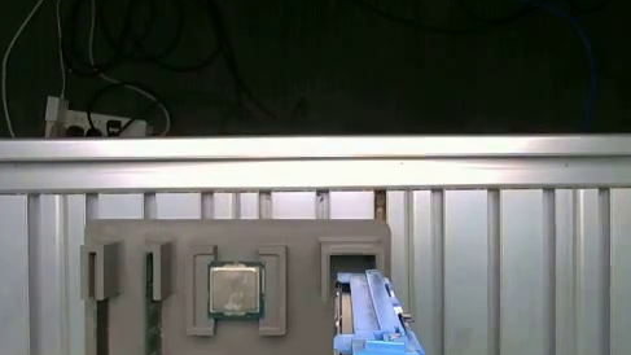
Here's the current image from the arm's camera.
the processor chip z-depth: 334 millimetres
the processor chip aperture needed: 35 millimetres
